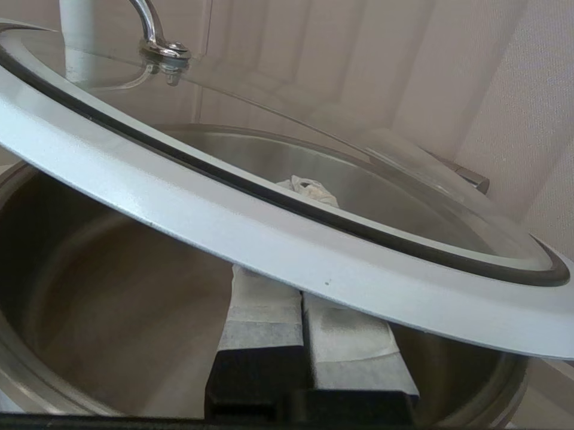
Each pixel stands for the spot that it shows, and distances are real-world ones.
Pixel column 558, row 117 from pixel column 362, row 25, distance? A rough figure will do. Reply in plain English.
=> The segment joining pixel column 558, row 117 and pixel column 362, row 25 has a length of 21 cm.
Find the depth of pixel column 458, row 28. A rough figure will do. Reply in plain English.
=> The camera's distance to pixel column 458, row 28 comes out to 36 cm.
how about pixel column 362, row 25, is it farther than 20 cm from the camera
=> yes
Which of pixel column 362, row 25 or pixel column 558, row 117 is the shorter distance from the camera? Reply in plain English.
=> The nearer to the camera, of pixel column 362, row 25 and pixel column 558, row 117, is pixel column 558, row 117.
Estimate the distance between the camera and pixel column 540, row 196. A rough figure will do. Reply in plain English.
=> Seen from the camera, pixel column 540, row 196 lies at a depth of 33 cm.
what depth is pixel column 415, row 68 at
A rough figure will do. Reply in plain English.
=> Pixel column 415, row 68 lies at roughly 39 cm from the camera.
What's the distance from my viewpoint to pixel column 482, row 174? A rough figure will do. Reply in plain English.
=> The distance from the camera to pixel column 482, row 174 is 36 cm.
